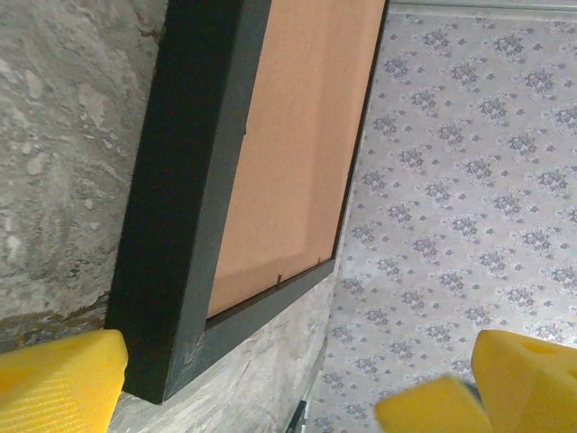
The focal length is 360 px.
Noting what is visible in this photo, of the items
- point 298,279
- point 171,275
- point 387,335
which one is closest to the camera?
point 171,275

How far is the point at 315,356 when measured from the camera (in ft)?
2.15

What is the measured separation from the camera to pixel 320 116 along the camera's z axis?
0.27 meters

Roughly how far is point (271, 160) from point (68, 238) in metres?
0.12

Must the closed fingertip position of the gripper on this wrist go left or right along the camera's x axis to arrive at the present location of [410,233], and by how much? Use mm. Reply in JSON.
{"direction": "right", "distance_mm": 242}

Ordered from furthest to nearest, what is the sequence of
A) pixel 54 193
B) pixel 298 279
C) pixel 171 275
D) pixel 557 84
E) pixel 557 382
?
pixel 557 84
pixel 298 279
pixel 171 275
pixel 54 193
pixel 557 382

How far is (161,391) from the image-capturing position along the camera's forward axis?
10.6 centimetres

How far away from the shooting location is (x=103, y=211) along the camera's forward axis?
0.331ft

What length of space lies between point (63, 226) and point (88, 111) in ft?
0.10

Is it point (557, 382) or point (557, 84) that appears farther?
point (557, 84)

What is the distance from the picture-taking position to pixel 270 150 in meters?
0.19

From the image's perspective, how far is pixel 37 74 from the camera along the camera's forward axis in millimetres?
75

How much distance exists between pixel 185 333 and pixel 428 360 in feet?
2.50

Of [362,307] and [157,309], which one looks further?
[362,307]

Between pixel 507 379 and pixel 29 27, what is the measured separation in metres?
0.13

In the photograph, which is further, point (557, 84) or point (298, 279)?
point (557, 84)

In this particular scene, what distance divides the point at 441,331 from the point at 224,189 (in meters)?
0.74

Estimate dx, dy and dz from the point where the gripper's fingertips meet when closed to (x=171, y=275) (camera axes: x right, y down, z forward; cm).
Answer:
(-3.7, -1.8, 1.2)

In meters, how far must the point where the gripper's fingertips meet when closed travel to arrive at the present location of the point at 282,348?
0.30

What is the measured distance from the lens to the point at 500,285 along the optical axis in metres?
0.69

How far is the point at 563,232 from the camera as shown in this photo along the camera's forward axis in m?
0.66

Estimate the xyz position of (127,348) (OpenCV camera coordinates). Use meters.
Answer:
(-0.051, 0.041, 0.108)

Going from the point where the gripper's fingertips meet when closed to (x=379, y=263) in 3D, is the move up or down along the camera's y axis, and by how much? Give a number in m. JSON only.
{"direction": "down", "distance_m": 0.065}

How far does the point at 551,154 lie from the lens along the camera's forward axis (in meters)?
0.65

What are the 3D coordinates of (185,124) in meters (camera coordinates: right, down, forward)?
(-0.032, -0.028, 0.105)

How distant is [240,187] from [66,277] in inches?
3.22

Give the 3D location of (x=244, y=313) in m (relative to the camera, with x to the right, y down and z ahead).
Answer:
(-0.023, 0.046, 0.170)
